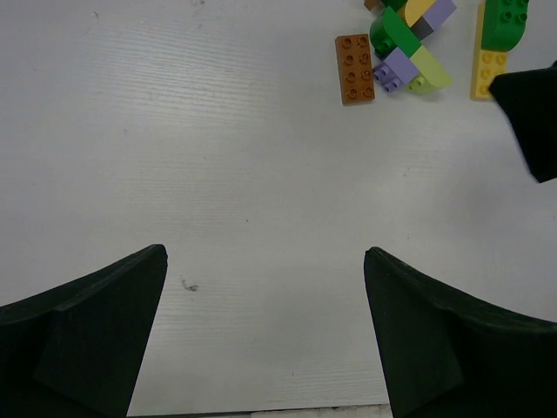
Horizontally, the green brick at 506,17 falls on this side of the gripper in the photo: right
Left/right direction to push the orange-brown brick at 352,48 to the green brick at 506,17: right.
